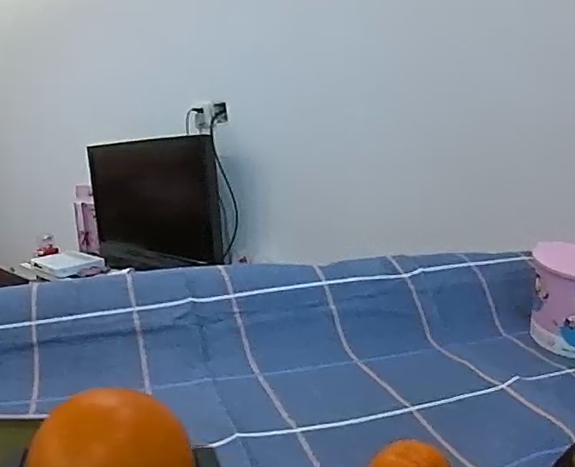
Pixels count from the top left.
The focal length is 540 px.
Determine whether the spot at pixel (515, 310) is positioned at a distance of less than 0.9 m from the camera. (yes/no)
Yes.

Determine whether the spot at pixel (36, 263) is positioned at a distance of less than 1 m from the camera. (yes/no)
No.

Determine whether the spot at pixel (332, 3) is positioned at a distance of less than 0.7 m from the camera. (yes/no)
No.

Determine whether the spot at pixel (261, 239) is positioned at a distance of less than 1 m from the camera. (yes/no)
No.

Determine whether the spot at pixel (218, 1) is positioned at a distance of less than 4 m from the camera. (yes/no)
Yes.

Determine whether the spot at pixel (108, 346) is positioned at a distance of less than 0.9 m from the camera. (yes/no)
Yes.

